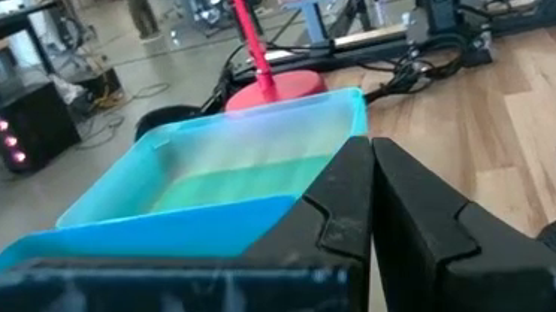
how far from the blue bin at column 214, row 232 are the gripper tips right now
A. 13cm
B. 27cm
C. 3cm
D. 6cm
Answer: B. 27cm
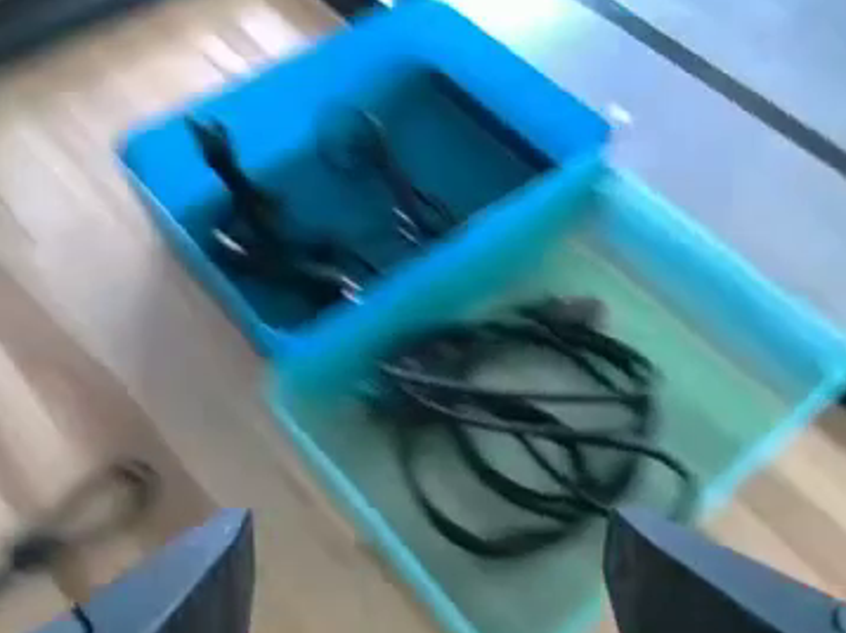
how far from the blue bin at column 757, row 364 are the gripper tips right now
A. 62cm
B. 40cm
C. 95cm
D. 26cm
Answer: B. 40cm
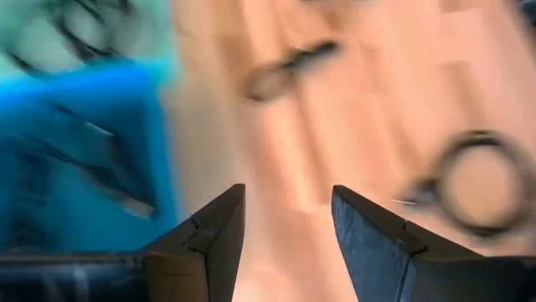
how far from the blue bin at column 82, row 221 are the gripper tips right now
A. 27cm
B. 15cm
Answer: A. 27cm
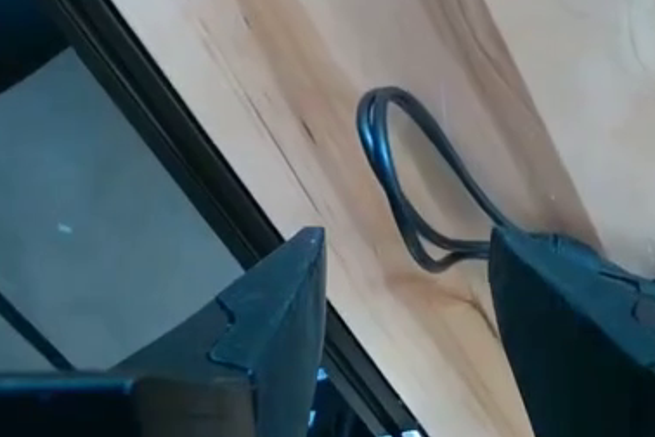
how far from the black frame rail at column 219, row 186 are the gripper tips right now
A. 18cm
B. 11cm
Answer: B. 11cm
